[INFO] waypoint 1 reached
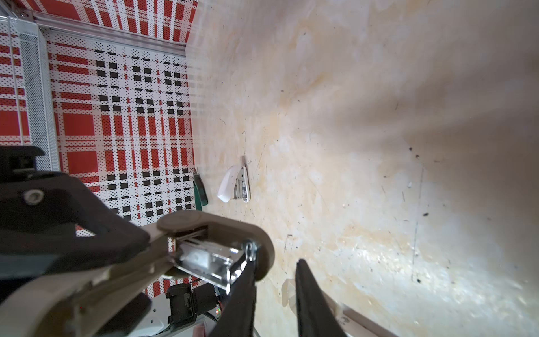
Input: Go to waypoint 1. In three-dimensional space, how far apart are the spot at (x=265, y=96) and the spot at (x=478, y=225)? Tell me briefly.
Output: Around 23.0 centimeters.
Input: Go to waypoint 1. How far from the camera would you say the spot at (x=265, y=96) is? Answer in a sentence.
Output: That's 25.6 centimeters.
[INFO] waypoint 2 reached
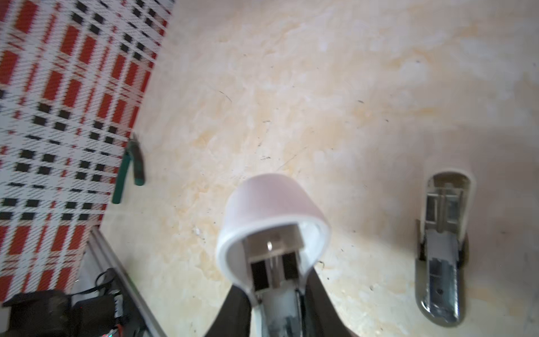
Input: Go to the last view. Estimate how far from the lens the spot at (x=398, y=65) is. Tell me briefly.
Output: Roughly 18.6 centimeters.
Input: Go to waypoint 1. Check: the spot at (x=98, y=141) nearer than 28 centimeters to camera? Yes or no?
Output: no
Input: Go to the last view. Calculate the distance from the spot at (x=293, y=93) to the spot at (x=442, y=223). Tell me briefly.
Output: Close to 20.2 centimeters.
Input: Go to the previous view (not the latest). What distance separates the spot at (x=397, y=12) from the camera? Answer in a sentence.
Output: I'd estimate 11.4 centimeters.
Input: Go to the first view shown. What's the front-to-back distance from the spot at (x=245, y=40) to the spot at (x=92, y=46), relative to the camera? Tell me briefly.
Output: Estimated 36.2 centimeters.
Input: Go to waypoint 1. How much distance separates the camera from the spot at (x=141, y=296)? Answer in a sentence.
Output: I'd say 9.1 centimeters.
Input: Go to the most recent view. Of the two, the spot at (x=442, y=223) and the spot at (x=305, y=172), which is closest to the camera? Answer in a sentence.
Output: That would be the spot at (x=442, y=223).
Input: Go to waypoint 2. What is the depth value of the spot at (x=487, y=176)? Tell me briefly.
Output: About 13.7 centimeters.
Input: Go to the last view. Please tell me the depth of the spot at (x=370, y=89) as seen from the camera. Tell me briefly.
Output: 19.7 centimeters or so.
